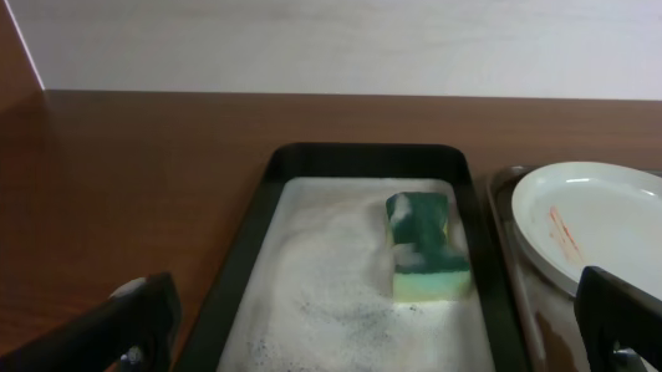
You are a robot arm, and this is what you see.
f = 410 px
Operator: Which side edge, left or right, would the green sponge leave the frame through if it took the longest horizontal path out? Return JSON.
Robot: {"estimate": "left"}
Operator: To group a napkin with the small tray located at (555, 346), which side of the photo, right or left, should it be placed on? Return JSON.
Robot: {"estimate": "right"}
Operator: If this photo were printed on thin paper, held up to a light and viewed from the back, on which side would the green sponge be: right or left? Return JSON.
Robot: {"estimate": "left"}
